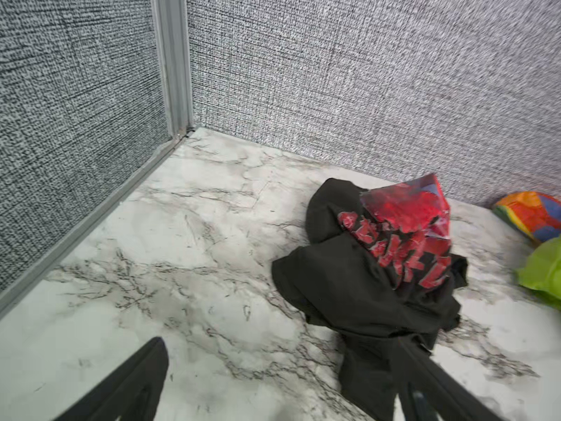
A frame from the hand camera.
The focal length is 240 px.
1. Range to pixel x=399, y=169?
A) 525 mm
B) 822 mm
A
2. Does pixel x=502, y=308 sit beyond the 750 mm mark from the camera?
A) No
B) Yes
A
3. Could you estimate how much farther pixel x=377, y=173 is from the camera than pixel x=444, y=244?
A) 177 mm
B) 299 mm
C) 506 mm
B
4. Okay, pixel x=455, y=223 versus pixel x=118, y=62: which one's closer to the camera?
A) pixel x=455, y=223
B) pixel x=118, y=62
B
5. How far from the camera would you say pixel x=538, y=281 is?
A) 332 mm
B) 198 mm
A
